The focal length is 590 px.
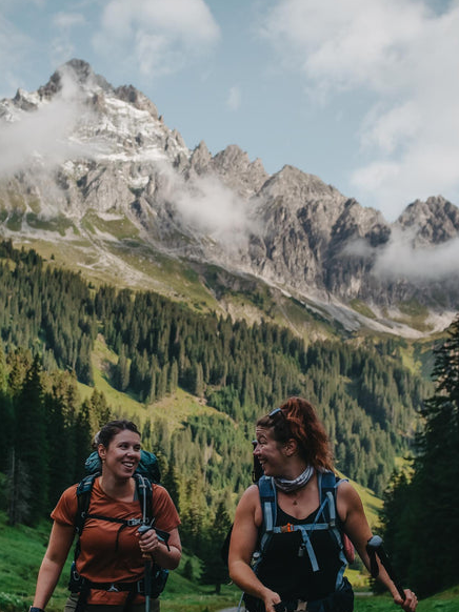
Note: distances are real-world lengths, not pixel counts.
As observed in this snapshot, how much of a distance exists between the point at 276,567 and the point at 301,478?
2.69ft

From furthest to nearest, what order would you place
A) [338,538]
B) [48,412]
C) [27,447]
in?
[48,412] > [27,447] > [338,538]

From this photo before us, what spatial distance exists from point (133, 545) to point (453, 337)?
123ft

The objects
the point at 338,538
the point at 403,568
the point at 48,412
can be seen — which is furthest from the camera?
the point at 48,412

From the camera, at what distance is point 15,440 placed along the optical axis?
62.6 metres

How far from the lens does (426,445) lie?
43.2 m

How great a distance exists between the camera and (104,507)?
6.31 meters

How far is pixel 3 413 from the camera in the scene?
68798mm

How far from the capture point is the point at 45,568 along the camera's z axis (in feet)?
20.9

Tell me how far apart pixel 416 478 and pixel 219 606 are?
20091 millimetres

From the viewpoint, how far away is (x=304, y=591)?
523 centimetres

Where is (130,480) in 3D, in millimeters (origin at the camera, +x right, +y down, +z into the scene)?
(-1121, 1965, 6610)

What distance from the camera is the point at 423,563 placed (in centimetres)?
3815

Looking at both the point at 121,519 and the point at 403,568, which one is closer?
the point at 121,519

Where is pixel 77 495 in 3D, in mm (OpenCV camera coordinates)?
(-1659, 2075, 6385)

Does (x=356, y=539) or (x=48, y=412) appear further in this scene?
(x=48, y=412)

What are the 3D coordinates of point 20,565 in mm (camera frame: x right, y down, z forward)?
(-14977, 18616, 41720)

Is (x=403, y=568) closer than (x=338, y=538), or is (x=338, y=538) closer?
(x=338, y=538)

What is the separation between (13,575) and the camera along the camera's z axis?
3710cm

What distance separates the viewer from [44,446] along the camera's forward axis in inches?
2530

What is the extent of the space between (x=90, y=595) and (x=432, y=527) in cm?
3611

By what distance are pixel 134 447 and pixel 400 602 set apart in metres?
3.08

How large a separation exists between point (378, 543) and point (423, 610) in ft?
96.6
